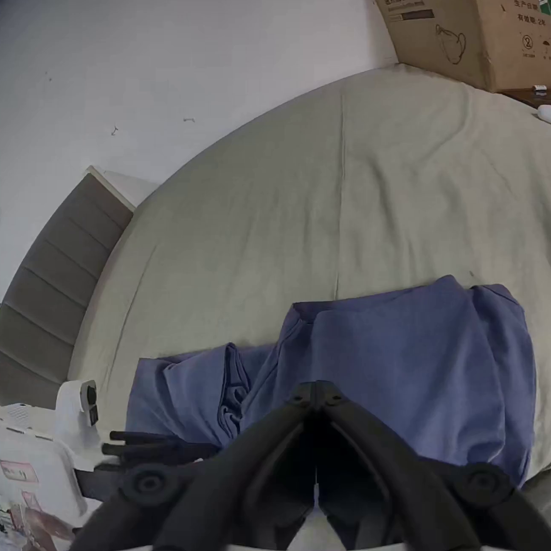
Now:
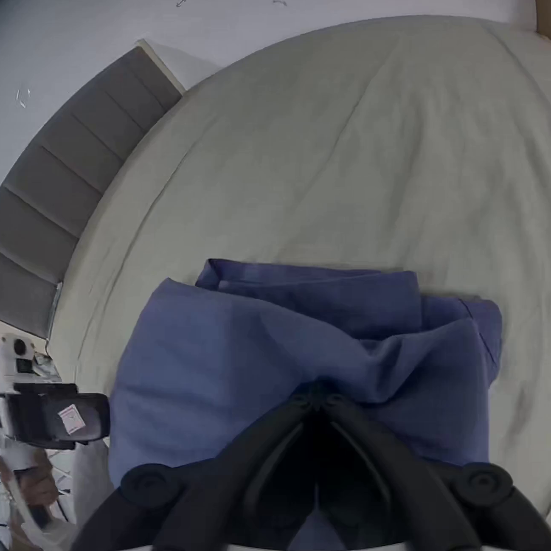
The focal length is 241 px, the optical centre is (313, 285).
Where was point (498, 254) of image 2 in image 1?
[269, 302]
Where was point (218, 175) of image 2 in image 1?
[160, 292]
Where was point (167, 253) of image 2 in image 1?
[140, 343]
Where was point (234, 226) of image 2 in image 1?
[170, 321]
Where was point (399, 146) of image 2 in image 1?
[236, 256]
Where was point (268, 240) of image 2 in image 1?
[183, 325]
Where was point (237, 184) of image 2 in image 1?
[170, 297]
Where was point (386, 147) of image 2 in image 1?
[231, 259]
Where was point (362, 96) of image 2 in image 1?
[228, 221]
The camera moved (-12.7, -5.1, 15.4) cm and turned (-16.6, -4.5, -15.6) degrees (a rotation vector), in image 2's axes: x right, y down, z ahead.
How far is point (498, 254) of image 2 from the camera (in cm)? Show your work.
Match in image 1: (269, 302)
Lens distortion: too large to triangulate
Depth by eye ≈ 11.0 cm
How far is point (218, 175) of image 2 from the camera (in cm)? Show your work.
Match in image 1: (160, 292)
Lens distortion: too large to triangulate
Depth by eye ≈ 24.0 cm
